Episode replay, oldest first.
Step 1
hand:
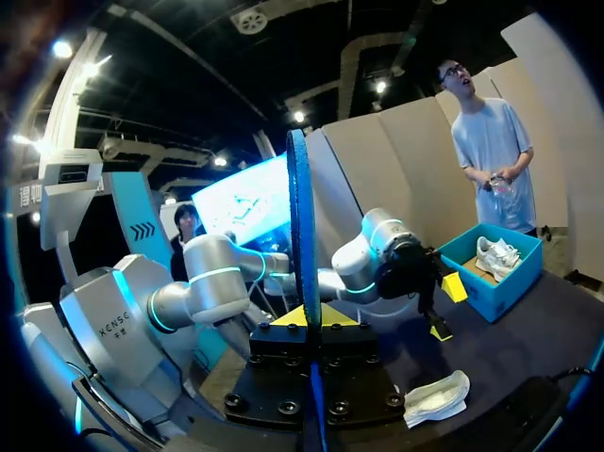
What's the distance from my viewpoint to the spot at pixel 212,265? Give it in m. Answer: 0.36 metres
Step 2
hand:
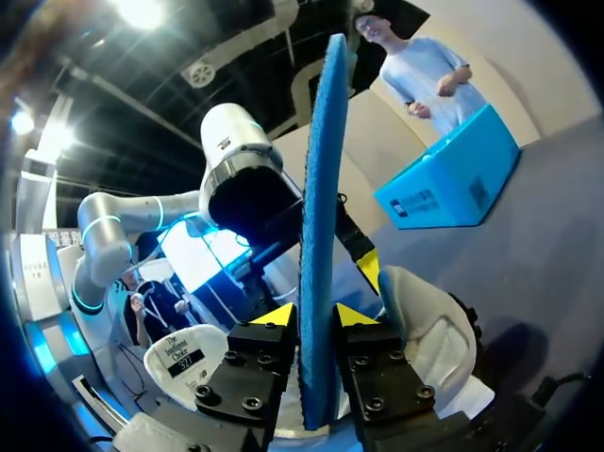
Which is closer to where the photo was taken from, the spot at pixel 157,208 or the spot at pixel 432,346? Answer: The spot at pixel 432,346
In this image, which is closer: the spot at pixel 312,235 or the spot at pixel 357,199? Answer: The spot at pixel 312,235
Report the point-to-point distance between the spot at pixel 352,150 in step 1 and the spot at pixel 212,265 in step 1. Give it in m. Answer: 1.74 metres
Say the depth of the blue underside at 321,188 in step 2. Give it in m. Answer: 0.08 metres
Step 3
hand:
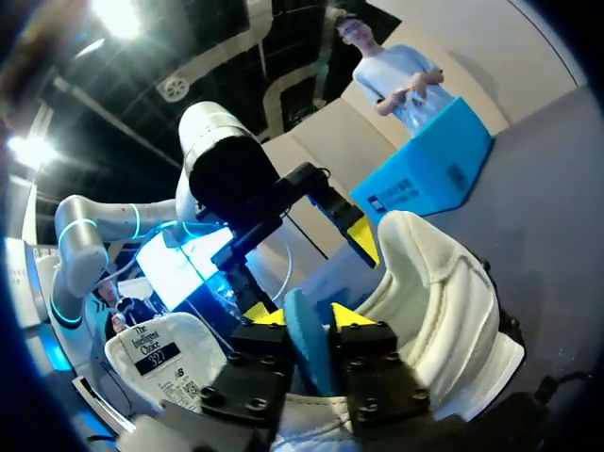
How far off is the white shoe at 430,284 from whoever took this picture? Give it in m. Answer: 0.07 metres
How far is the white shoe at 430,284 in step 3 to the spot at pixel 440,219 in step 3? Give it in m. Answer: 0.30 metres
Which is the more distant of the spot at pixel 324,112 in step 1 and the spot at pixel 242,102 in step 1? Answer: The spot at pixel 324,112 in step 1
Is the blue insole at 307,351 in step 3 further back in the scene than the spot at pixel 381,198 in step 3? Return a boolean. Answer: False
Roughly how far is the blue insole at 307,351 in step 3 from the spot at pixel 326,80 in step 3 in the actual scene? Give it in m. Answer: 5.67 metres
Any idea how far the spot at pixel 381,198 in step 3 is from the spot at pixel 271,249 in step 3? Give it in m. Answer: 1.48 metres
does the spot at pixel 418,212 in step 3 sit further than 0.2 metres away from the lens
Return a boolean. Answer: True
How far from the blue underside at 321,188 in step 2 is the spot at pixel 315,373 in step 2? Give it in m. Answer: 0.08 metres
